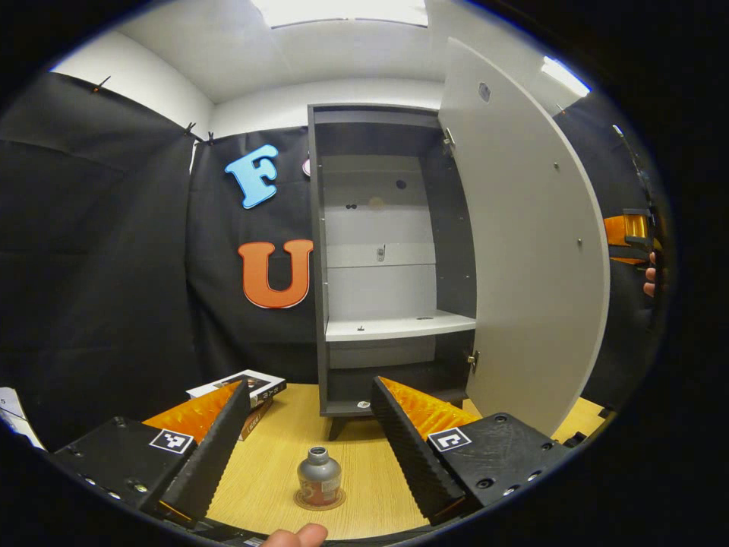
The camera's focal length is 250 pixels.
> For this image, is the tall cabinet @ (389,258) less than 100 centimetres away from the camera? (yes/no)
Yes
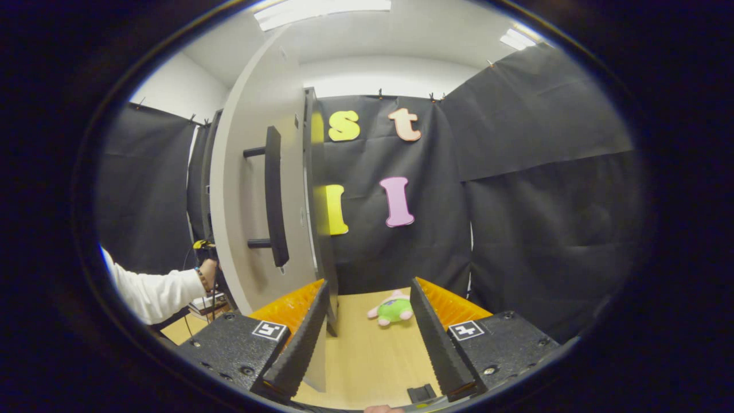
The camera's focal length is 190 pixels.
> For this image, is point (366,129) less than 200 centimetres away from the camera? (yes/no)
Yes
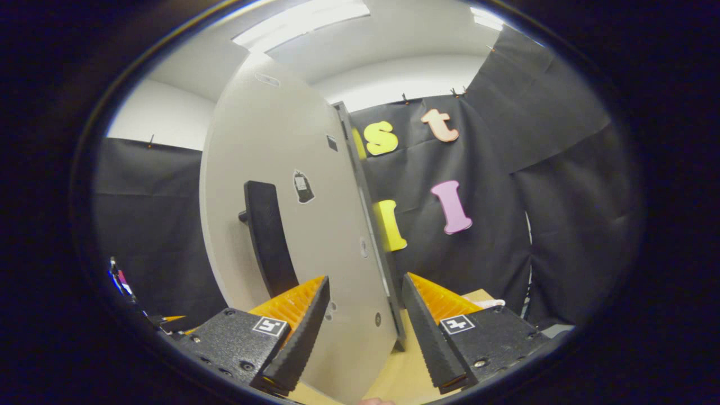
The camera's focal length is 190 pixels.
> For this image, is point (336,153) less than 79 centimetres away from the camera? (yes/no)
Yes
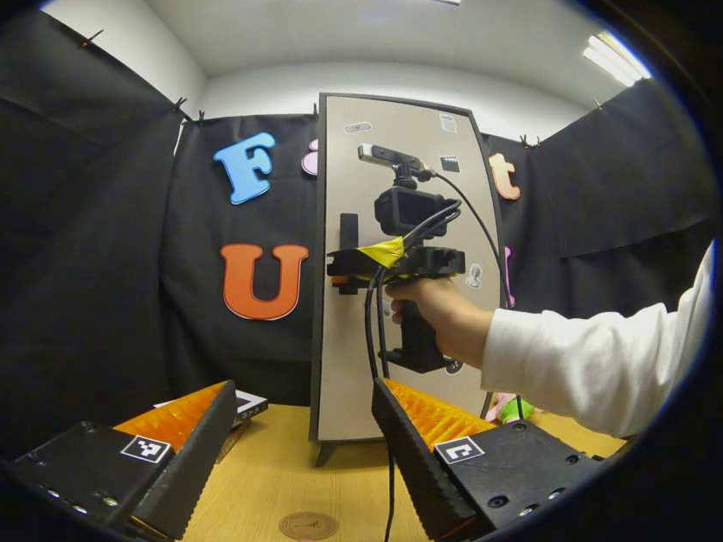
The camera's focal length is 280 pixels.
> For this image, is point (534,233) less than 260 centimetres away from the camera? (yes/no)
Yes
